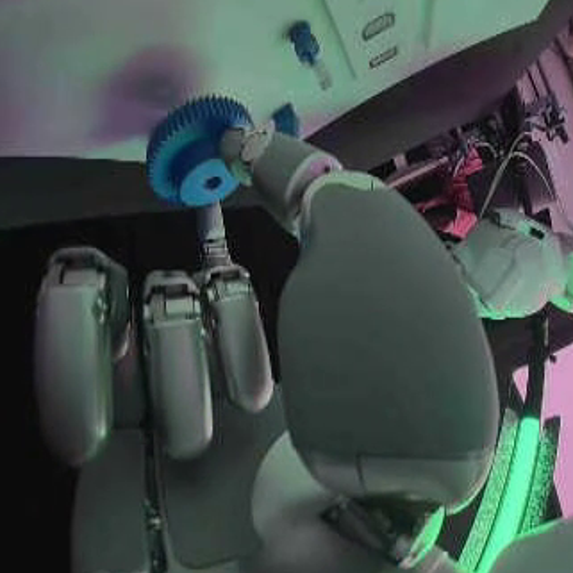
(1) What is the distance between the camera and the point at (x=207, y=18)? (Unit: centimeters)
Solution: approximately 7.9 cm
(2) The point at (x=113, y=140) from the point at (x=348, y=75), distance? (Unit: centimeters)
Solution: approximately 18.9 cm
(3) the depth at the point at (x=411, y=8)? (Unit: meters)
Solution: approximately 0.097 m
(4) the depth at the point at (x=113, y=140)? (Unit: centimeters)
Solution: approximately 12.4 cm
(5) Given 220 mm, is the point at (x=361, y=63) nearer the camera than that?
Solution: yep
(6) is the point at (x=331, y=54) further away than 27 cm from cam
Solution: nope
